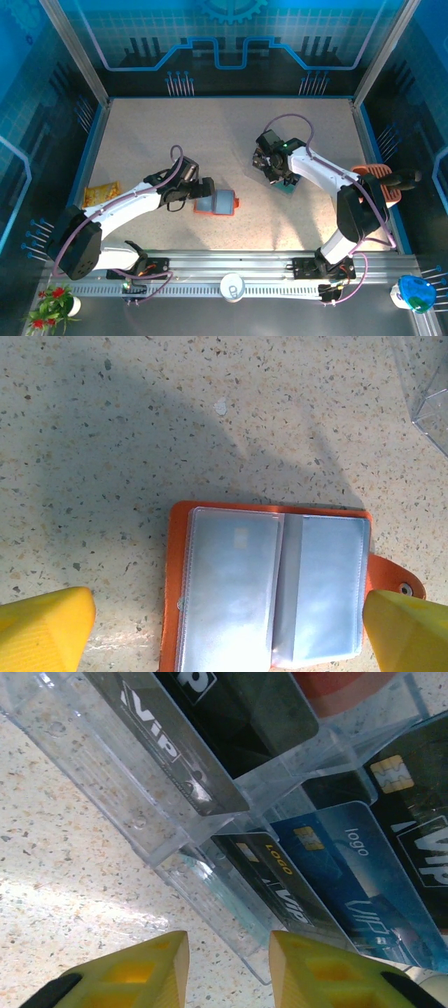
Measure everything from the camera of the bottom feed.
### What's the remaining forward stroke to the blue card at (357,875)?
16 mm ahead.

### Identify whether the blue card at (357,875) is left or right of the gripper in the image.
Right, that's it.

